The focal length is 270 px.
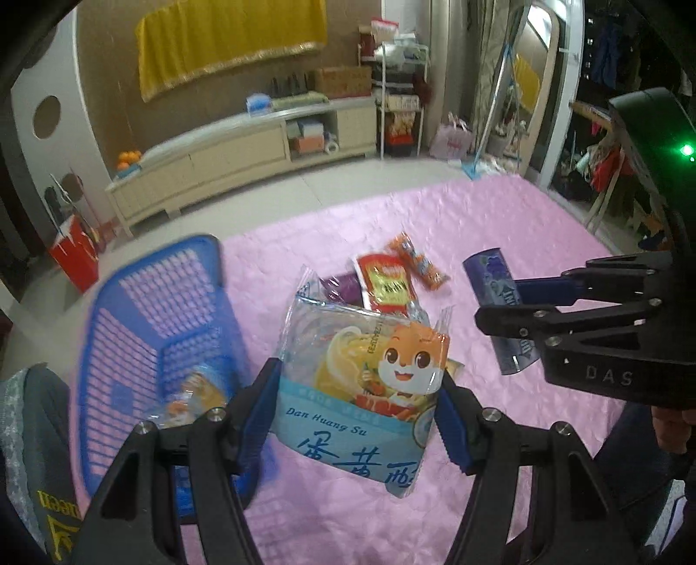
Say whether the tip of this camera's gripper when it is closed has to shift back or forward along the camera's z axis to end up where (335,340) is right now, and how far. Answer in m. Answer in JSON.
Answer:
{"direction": "back", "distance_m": 0.031}

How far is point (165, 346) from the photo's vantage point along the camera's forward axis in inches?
11.89

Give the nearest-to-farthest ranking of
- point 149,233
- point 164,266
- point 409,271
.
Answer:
point 164,266
point 409,271
point 149,233

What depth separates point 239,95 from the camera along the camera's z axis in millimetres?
1229

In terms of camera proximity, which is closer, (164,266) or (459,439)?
(459,439)

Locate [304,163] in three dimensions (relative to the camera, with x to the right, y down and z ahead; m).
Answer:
(-0.291, -0.779, 1.469)

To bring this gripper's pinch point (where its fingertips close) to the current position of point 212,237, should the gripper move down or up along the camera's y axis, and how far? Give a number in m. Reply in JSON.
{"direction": "up", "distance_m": 0.092}

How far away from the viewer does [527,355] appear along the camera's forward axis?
0.129 metres

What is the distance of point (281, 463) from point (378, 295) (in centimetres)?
21.8

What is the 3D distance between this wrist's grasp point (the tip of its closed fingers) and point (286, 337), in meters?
0.040

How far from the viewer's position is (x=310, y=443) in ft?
0.302

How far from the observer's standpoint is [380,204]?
49.0 centimetres

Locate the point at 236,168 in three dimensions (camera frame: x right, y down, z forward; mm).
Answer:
(-658, -700, 1297)

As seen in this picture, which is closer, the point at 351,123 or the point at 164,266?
the point at 164,266

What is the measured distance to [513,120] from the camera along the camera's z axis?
5.896 ft

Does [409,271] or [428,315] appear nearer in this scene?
[428,315]

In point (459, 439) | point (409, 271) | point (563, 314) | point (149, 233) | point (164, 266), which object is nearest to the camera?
point (459, 439)

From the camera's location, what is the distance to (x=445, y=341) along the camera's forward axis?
0.095 meters

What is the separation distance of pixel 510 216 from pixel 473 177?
1233 mm

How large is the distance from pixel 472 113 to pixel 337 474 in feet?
7.146

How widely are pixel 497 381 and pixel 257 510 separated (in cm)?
29.7

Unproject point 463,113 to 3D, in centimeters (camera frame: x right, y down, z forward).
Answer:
(81.8, -131.7, 152.0)

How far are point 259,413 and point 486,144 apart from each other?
2204 millimetres

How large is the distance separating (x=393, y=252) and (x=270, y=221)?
961 millimetres

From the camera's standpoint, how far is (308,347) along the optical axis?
10.1cm

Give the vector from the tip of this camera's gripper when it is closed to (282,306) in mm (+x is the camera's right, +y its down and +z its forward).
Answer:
(-92, -15, 215)

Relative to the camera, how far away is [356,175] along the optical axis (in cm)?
146.2
